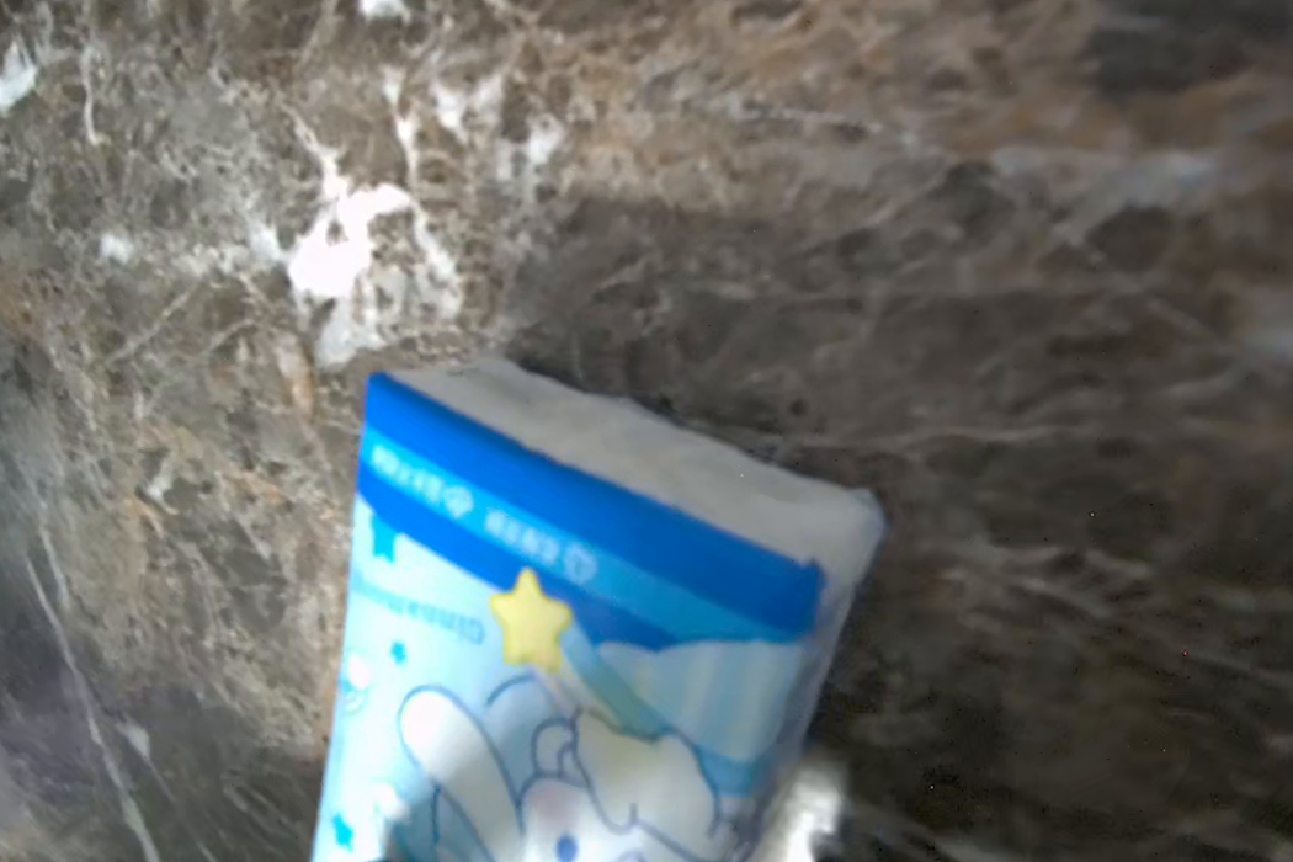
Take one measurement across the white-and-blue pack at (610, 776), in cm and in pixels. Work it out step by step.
True size ≈ 4.7 cm
Opposite edges: (340, 683), (760, 829)
Size in the image = √((760 − 340)² + (829 − 683)²) = 445 px
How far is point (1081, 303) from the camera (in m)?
0.08
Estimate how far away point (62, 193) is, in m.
0.16
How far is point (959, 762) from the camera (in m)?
0.09
